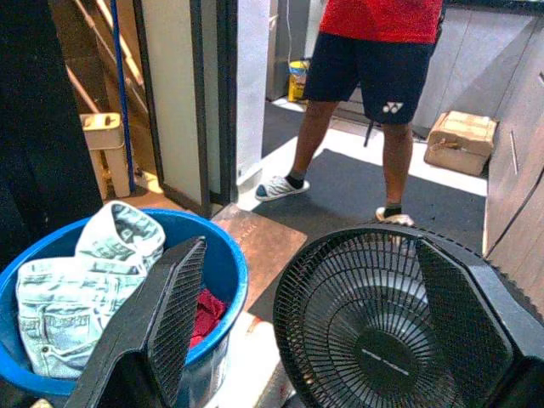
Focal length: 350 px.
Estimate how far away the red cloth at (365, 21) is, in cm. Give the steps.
True span ≈ 35.6 cm
Edge pixels: (321, 21), (437, 21)
Apparent span = 437 - 321 = 116 px
Distance = focal length · true span / apparent span = 350 · 35.6 / 116 = 107.4 cm
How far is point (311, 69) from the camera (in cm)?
124.9
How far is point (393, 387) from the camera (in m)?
0.43
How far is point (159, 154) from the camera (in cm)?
144.2
